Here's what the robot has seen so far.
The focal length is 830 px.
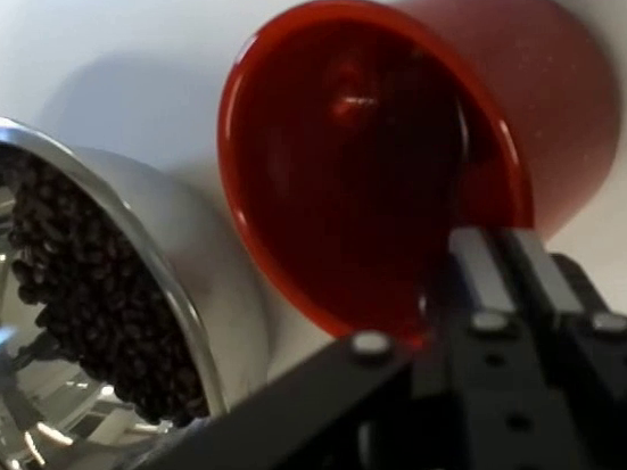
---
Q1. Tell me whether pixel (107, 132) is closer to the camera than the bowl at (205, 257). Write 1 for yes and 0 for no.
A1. 0

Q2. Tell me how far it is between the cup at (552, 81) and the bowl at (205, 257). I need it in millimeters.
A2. 137

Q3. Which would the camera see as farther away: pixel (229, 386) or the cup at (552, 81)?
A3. pixel (229, 386)

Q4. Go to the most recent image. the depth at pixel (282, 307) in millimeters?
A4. 356

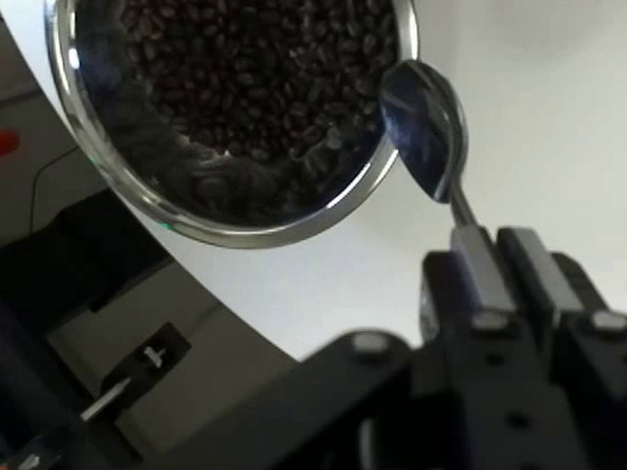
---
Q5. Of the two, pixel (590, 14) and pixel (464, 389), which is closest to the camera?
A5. pixel (464, 389)

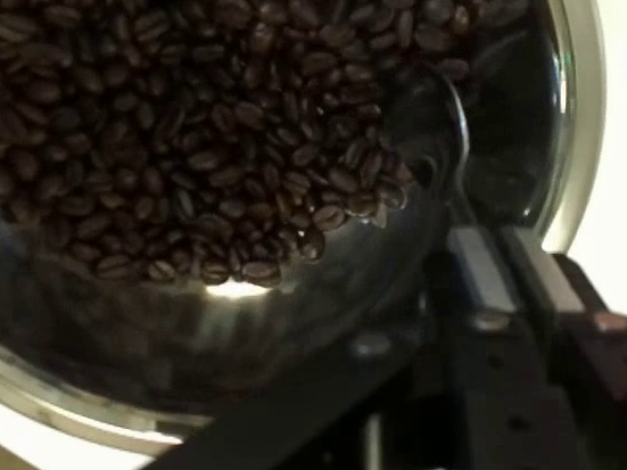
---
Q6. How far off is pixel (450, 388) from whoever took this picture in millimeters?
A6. 116

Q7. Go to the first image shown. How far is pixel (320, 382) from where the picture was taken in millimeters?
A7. 112

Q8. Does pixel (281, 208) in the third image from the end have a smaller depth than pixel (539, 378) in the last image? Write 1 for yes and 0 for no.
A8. 0

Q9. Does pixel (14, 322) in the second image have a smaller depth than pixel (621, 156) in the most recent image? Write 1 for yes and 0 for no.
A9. 0

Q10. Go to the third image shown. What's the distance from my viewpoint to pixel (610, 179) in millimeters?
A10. 313

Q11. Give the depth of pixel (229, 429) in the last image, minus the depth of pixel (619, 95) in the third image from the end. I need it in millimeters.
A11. -136

